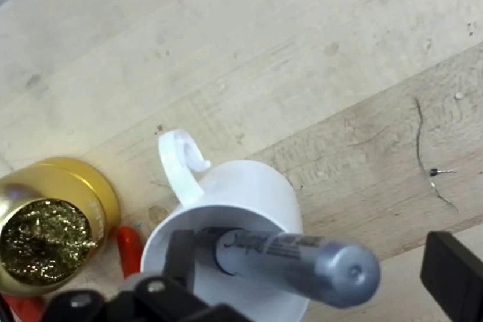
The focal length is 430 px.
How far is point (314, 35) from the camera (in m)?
0.22
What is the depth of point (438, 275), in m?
0.15
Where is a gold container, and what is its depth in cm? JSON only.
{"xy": [42, 242], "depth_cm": 21.4}
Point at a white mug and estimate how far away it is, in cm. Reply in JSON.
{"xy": [251, 190], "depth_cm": 19.6}
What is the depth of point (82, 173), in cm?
24.3
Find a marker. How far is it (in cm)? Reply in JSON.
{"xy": [286, 260], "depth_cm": 14.0}
